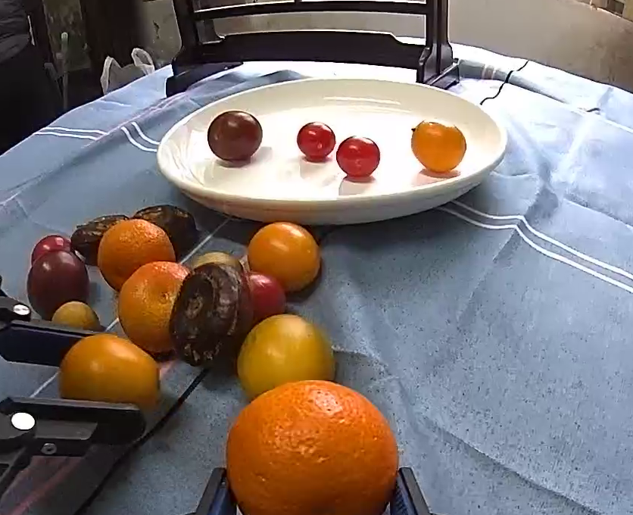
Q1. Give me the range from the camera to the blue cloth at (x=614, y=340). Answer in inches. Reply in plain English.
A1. The camera is separated from the blue cloth at (x=614, y=340) by 7.7 inches.

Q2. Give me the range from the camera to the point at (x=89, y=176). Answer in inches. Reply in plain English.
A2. The camera is separated from the point at (x=89, y=176) by 15.6 inches.

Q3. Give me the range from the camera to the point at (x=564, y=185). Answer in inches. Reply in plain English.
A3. The camera is separated from the point at (x=564, y=185) by 12.6 inches.

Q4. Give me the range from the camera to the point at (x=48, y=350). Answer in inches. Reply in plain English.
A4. The camera is separated from the point at (x=48, y=350) by 6.5 inches.

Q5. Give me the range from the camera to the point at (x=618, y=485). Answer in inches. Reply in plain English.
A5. The camera is separated from the point at (x=618, y=485) by 5.3 inches.

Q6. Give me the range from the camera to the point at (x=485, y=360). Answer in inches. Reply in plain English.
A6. The camera is separated from the point at (x=485, y=360) by 7.6 inches.

